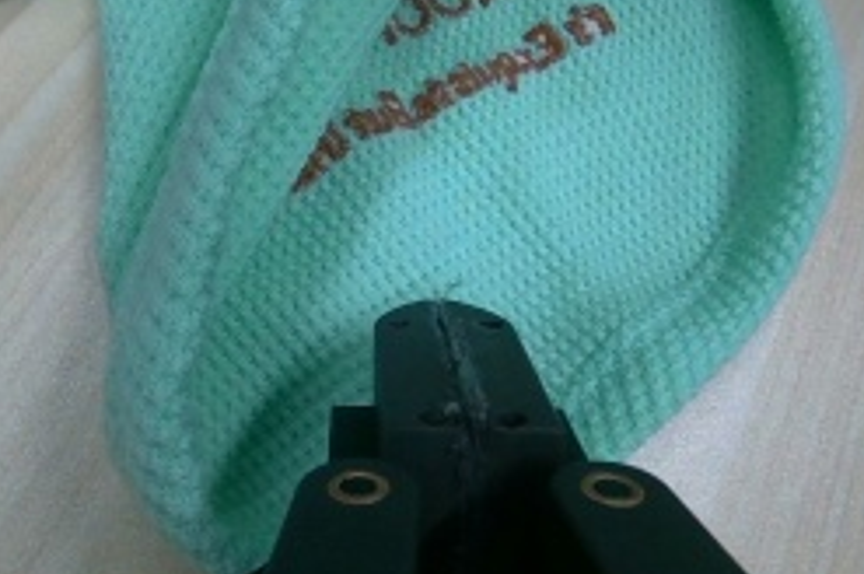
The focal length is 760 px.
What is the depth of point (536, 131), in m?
0.131
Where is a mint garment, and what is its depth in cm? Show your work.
Pixel: (480, 103)
Edges: (103, 238), (809, 238)
Apparent size = 809 − 103 = 706 px
Physical size ≈ 11.7 cm
Distance = focal length × physical size / apparent size = 760 × 11.7 / 706 = 12.6 cm
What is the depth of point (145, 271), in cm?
9.1
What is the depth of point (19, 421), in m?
0.107
